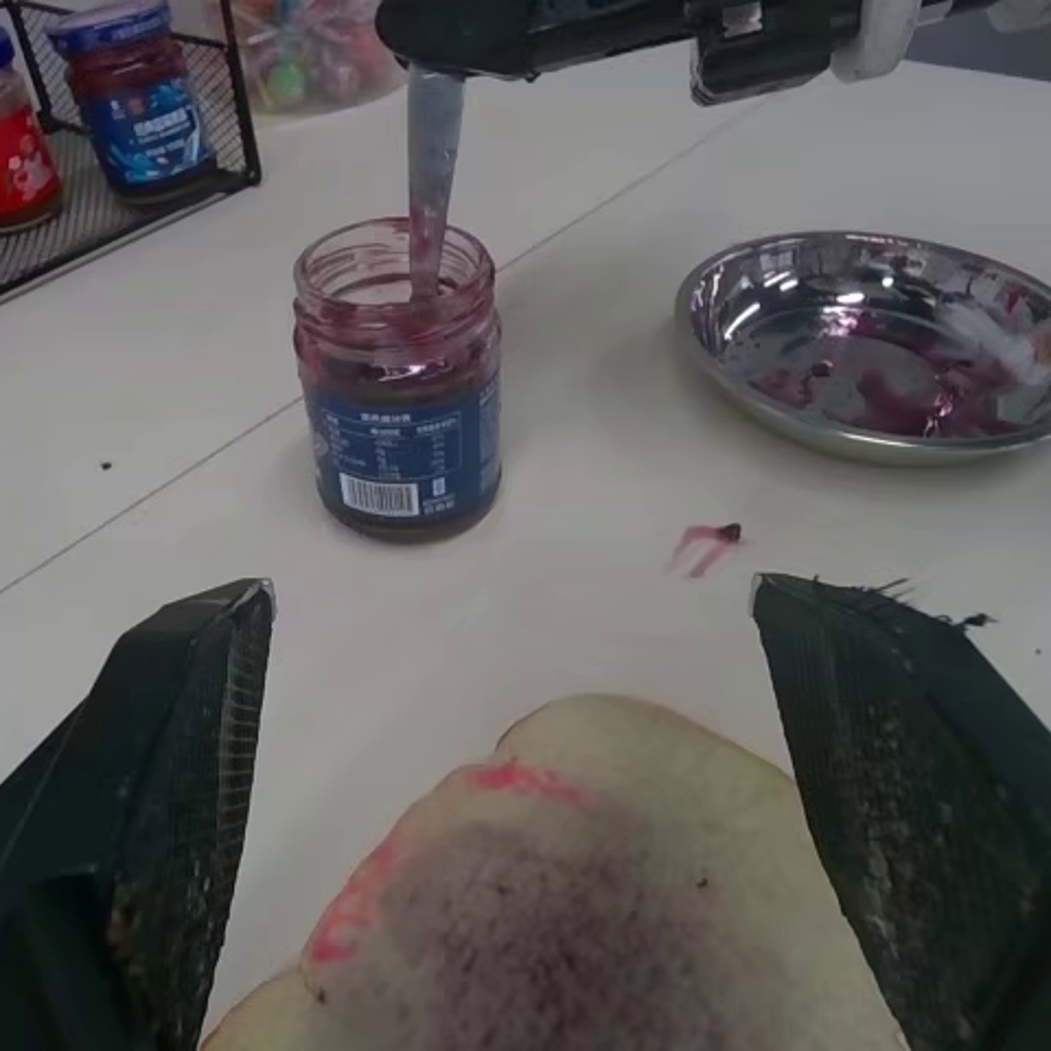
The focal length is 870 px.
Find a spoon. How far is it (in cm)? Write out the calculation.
Location: (430, 163)
Edges: (436, 73), (436, 281)
Size in pixels = 281 - 73 = 208 px
Real size ~ 5.1 cm
Distance from the camera = focal length * real size / size in pixels = 870 * 5.1 / 208 = 21.3 cm
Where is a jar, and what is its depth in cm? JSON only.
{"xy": [397, 373], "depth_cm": 22.1}
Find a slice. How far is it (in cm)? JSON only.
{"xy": [587, 918], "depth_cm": 16.9}
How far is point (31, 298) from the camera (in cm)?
38.8
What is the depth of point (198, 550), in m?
0.268
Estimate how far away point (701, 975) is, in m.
0.161
